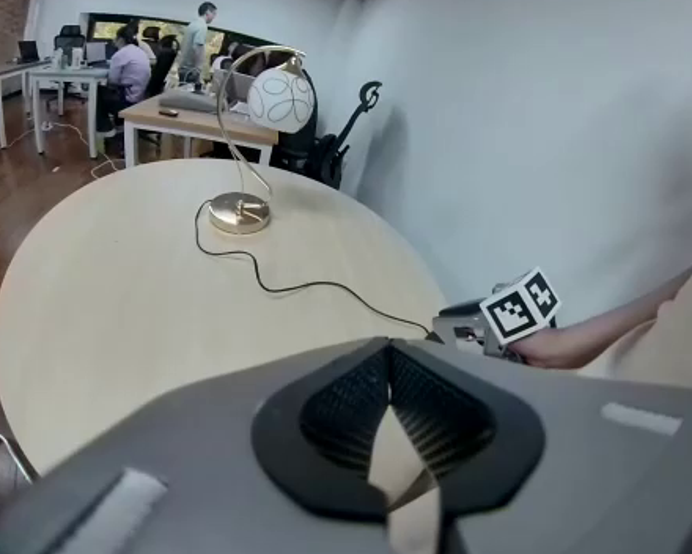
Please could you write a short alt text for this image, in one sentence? A gripper's view of a gold lamp on a rounded wooden table in an office.
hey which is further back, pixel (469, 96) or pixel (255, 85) It would be pixel (469, 96).
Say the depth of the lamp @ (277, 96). Estimated at 13.5 inches.
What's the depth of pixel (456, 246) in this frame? Around 36.6 inches.
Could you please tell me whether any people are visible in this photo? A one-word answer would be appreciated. Yes
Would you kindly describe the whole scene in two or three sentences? A grey gripper with black jaws is in the foreground, in front of a light wooden table with a rounded edge that holds a gold lamp with a patterned white shade. At the right, an arm reaches in beside a second device carrying black-and-white square markers, against a pale wall. In the background is an office with desks, chairs and people, one standing and another seated in a light purple top.
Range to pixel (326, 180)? About 59.2 inches.
